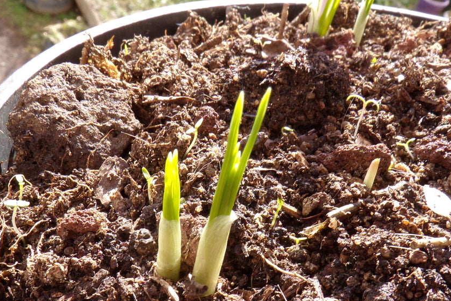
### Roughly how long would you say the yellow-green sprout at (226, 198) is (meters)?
0.059 m

